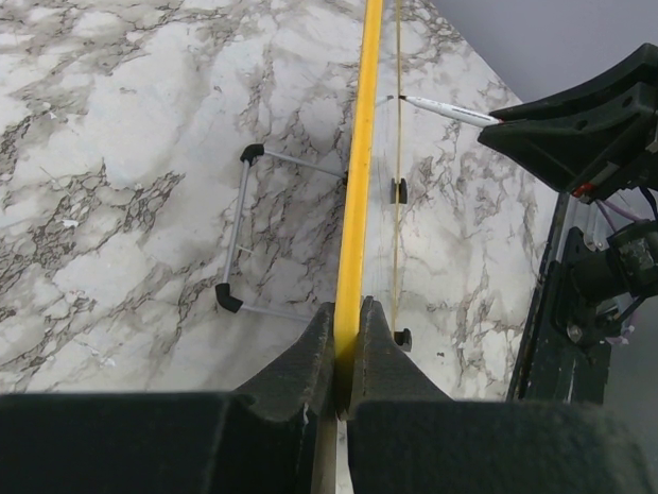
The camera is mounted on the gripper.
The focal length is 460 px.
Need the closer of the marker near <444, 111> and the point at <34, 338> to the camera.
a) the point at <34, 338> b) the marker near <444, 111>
a
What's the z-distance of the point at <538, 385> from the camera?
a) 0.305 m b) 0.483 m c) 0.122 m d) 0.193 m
b
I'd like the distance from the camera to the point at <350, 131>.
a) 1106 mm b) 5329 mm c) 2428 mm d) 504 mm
d
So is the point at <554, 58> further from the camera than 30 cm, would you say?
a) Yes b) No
a
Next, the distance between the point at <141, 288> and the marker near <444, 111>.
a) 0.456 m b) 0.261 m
b
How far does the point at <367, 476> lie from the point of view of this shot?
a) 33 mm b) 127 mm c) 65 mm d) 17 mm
a
